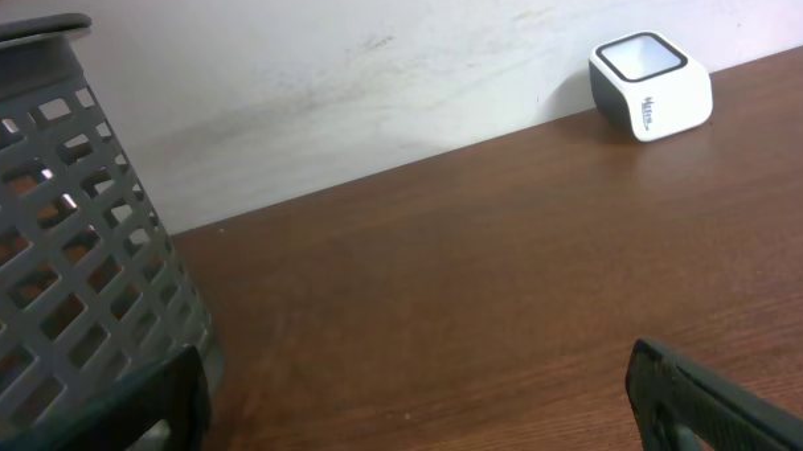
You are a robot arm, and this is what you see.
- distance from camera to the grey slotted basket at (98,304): 25.9cm.
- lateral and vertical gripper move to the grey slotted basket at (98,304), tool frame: Left: 19.5cm, down: 9.1cm.
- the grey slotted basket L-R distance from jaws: Left: 19.5cm.
